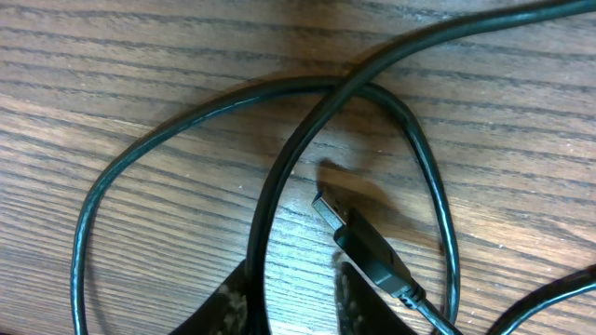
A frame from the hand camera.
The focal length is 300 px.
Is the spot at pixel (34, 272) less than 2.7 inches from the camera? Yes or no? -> No
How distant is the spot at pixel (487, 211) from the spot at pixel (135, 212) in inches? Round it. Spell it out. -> Five inches
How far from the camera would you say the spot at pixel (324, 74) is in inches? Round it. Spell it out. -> Three inches
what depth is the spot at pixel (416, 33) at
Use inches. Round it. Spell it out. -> Three inches
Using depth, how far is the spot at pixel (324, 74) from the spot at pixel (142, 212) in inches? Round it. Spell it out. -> Three inches
